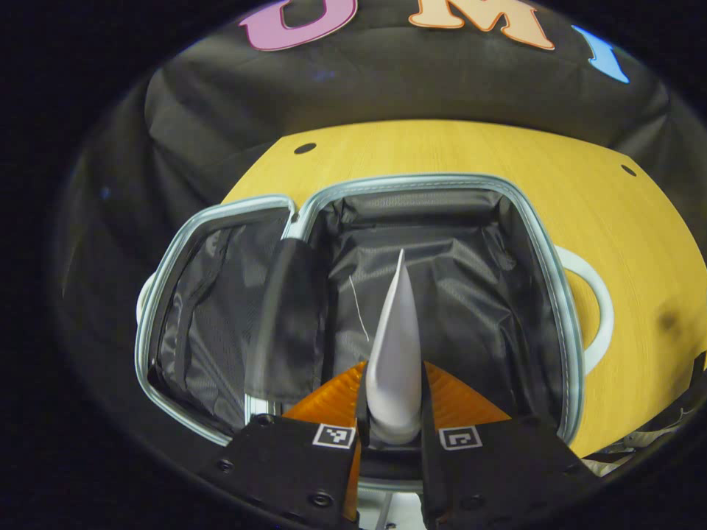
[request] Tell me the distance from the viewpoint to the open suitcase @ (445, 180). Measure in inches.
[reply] 8.3
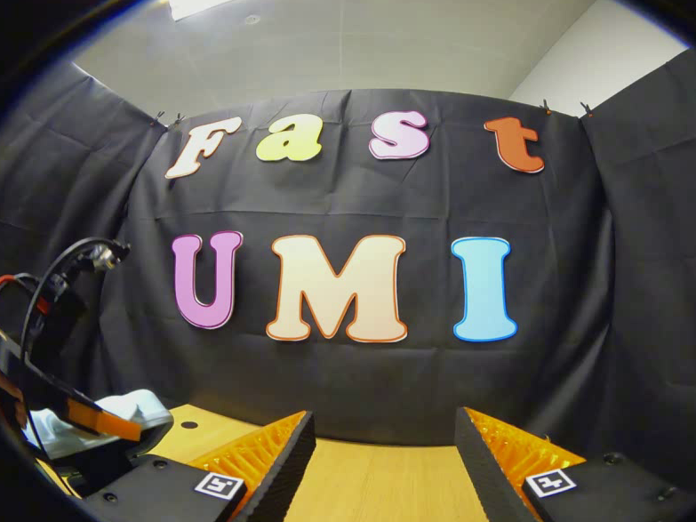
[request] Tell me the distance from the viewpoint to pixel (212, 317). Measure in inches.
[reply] 30.9
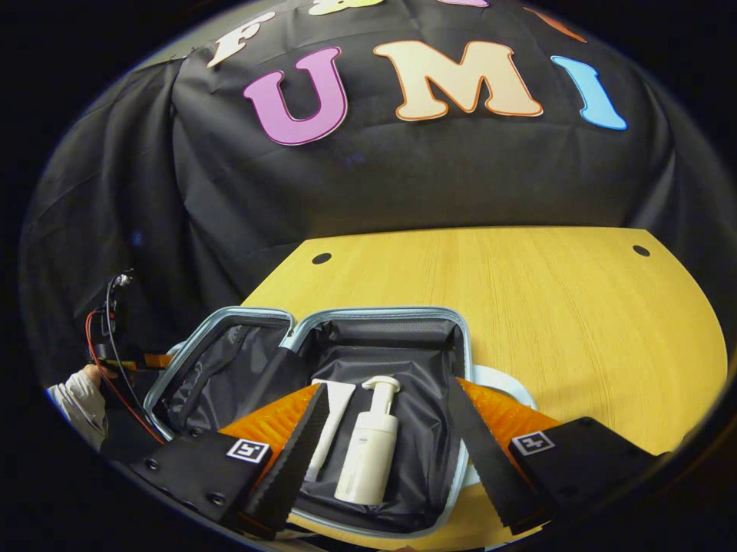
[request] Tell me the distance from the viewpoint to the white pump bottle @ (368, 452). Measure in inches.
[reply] 7.5
